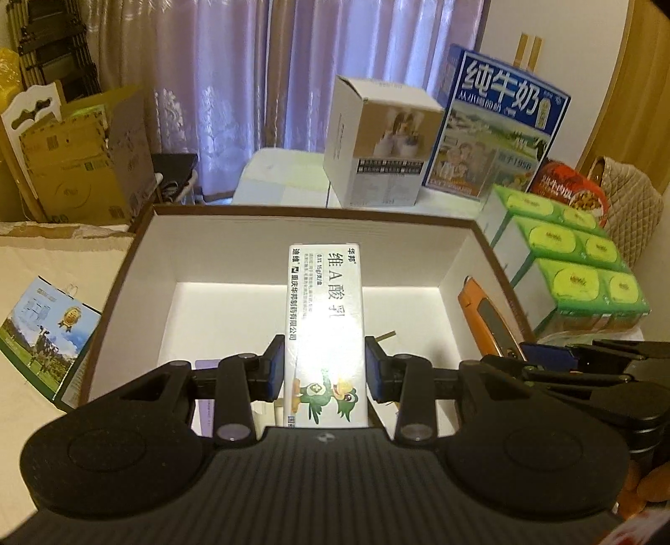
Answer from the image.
Guess how far the surface at [219, 251] is from the lens. (Unit: centimetres) -> 32 centimeters
Depth reading at the surface at [156, 255] (centimetres)? -> 29 centimeters
Please tell me the depth of the surface at [290, 217] as seen from the camera. (Unit: centimetres) -> 30 centimeters
Would you say the surface at [416, 187] or the surface at [124, 405] is farther from the camera? -> The surface at [416, 187]
I'd like the distance from the camera to the surface at [449, 96]. (Unit: centimetres) -> 44 centimeters
